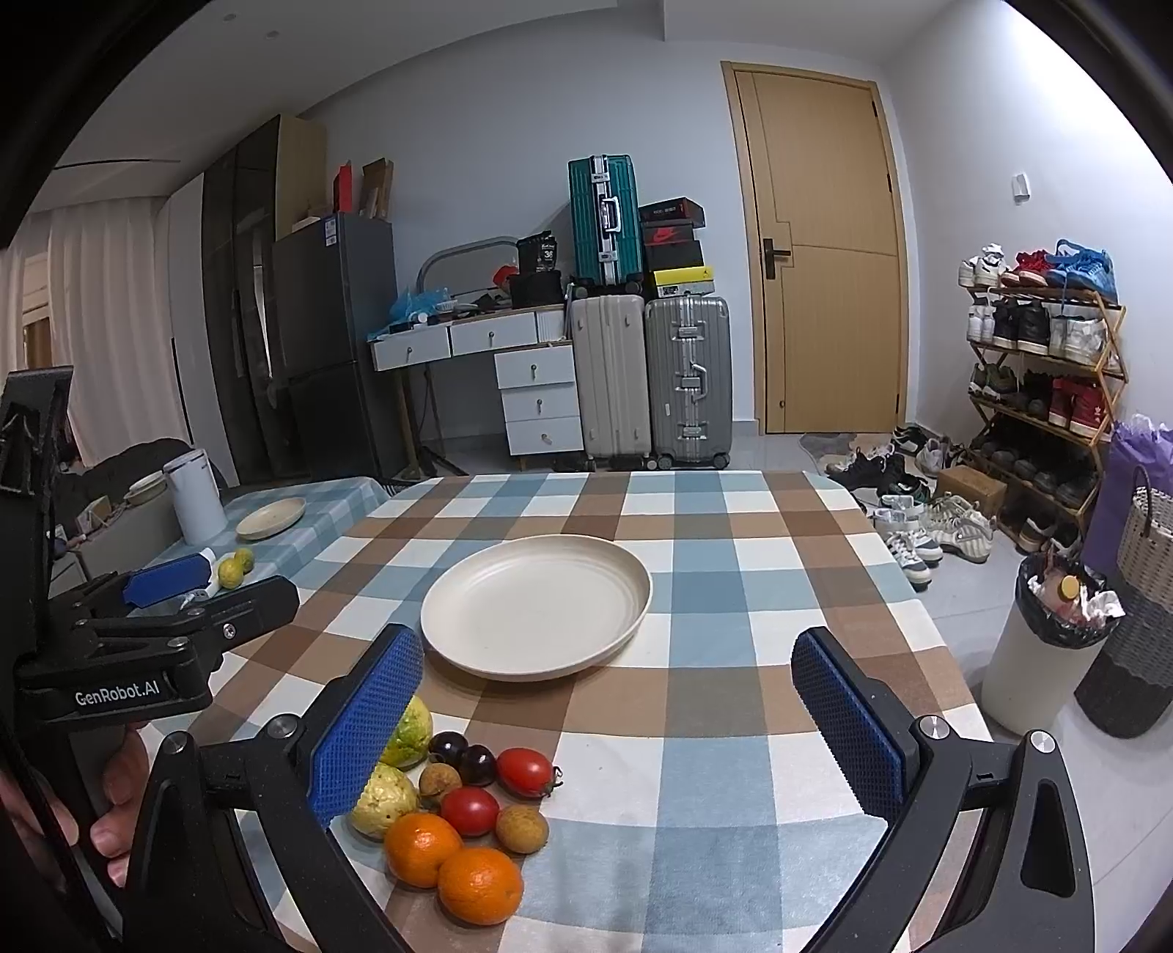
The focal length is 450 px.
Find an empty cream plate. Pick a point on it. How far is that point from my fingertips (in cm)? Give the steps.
Where the fingertips would meet: at (611, 630), depth ≈ 12.9 cm
Empty cream plate: at (534, 616), depth ≈ 39.9 cm
Forward = object depth - fingertip depth = 39.9 - 12.9 = 27.0 cm
Right of the fingertips ≈ -6.8 cm
Down from the fingertips ≈ 6.4 cm
Total distance = √(forward² + right² + down²) = √(27.0² + (-6.8)² + 6.4²) = 28.6 cm
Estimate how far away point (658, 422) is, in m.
2.23
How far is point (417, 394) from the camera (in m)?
2.80
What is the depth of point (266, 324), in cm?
218.1
